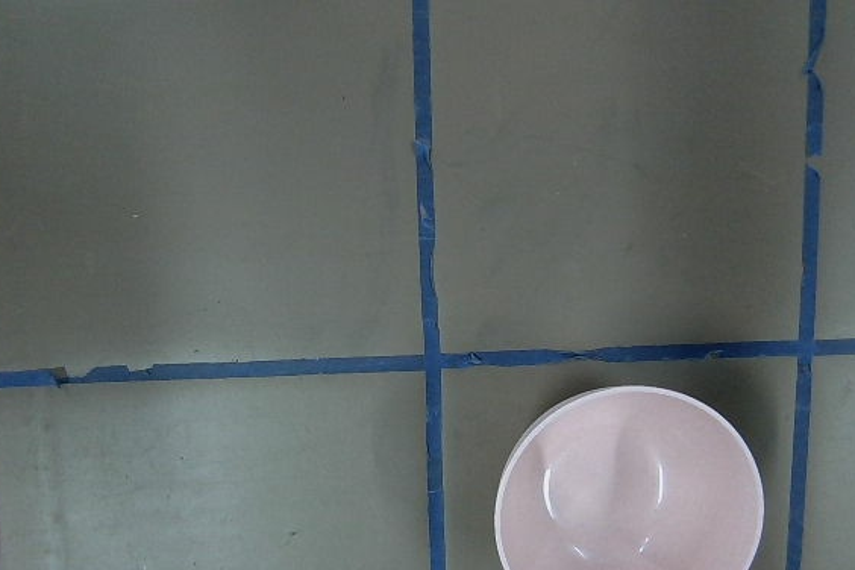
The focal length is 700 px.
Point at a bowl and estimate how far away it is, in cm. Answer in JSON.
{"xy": [629, 517], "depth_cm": 45.6}
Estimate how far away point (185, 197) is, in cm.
42.2
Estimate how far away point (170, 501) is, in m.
0.45
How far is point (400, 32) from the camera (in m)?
0.41
